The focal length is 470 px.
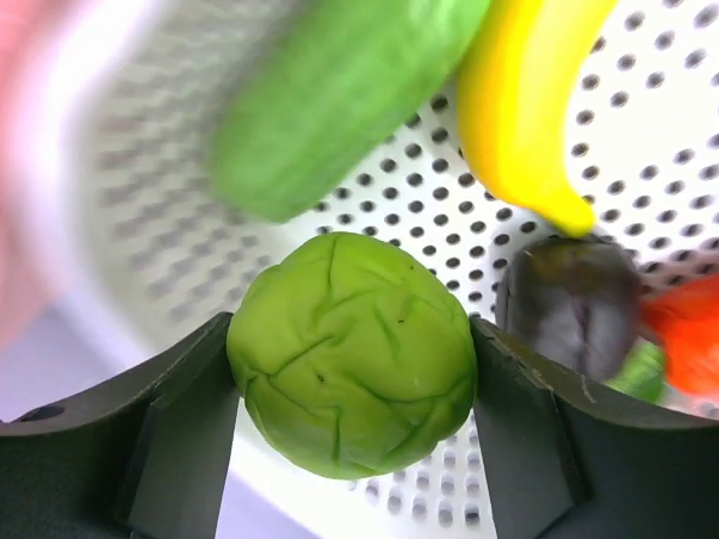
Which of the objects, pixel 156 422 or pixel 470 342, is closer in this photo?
pixel 156 422

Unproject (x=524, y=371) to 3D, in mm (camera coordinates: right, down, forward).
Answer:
(34, 21, 97)

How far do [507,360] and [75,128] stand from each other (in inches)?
4.72

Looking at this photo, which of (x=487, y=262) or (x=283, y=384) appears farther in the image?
(x=487, y=262)

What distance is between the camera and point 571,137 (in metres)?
0.171

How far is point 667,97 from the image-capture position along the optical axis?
15.8cm

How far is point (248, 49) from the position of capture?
0.144 m

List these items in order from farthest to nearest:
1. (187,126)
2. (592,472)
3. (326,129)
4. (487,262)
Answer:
(487,262)
(187,126)
(326,129)
(592,472)

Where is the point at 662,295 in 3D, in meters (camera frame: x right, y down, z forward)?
(0.122, 0.010, 0.185)

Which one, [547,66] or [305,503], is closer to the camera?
[547,66]

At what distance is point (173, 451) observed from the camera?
9.0 cm

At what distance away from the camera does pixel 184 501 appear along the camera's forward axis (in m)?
0.096

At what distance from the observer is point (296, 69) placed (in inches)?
5.09

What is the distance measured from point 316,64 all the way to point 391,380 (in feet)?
0.281

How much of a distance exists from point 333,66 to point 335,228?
0.298ft

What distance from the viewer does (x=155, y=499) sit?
0.270 ft

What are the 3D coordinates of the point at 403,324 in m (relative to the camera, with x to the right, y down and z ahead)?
(0.010, 0.013, 0.107)

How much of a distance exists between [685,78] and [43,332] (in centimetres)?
33.4

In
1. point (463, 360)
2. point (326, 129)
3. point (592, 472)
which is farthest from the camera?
point (326, 129)

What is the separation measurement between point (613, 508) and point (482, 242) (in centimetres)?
14.6

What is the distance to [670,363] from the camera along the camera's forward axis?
6.91 inches

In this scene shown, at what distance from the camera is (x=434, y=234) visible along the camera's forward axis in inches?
8.02

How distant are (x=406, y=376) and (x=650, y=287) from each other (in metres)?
0.150
